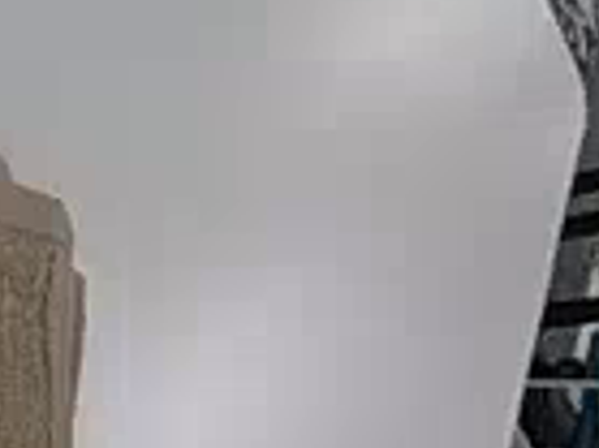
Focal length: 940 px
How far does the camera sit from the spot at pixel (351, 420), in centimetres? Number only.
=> 43.6
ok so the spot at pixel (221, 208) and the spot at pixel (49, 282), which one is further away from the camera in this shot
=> spot at pixel (221, 208)
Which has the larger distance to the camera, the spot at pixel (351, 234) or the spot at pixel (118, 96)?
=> spot at pixel (351, 234)
